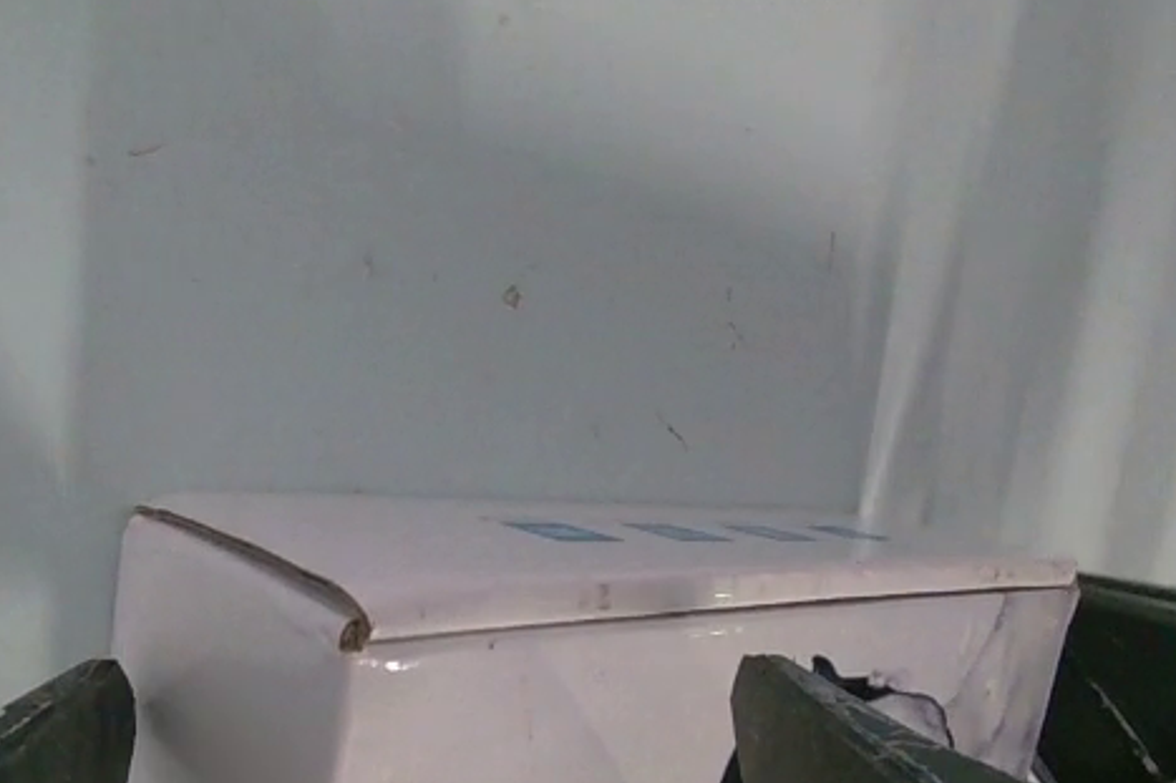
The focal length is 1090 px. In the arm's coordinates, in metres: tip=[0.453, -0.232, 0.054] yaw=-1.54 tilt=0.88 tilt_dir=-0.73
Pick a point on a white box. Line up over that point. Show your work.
White box: at (429, 670)
Where the gripper would land: (429, 683)
Offset right in the picture ≈ -0.014 m
Offset up in the picture ≈ 0.011 m
Picture right, in the arm's axes = (cos(yaw), sin(yaw)) = (cos(-1.54), sin(-1.54)) = (0.031, -1.000)
Picture up, in the arm's axes = (-sin(yaw), cos(yaw)) = (1.000, 0.031)
Move = offset right * picture right + offset up * picture up = -0.014 * (0.031, -1.000) + 0.011 * (1.000, 0.031) = (0.011, 0.014) m
New position = tip + move = (0.453, -0.232) + (0.011, 0.014) = (0.464, -0.218) m
Distance to move = sqrt(0.011^2 + 0.014^2) = 0.018 m
Lined up to begin with (within 0.02 m)? 0.018 < 0.02, so yes
